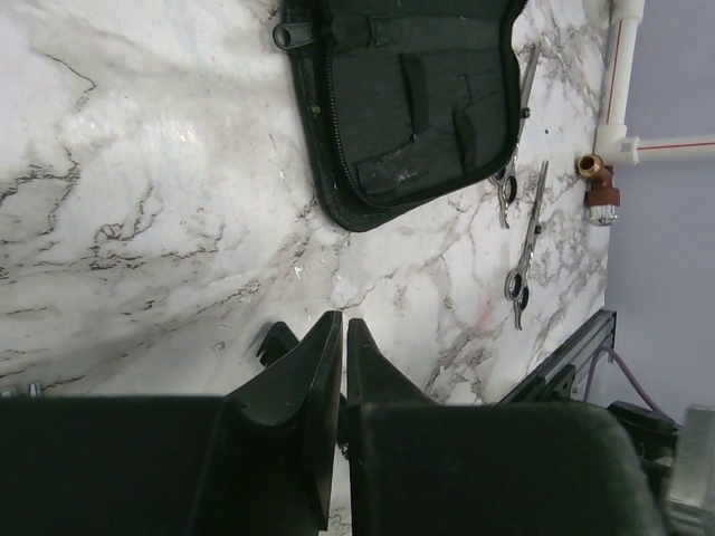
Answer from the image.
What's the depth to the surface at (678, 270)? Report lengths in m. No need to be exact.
0.65 m
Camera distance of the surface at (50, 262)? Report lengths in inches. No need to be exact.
5 in
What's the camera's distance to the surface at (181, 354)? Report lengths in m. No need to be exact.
0.17 m
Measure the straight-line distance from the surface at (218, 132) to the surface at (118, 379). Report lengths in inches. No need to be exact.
4 in
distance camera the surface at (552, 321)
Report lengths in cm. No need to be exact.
51 cm
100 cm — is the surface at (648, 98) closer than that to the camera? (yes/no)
Yes
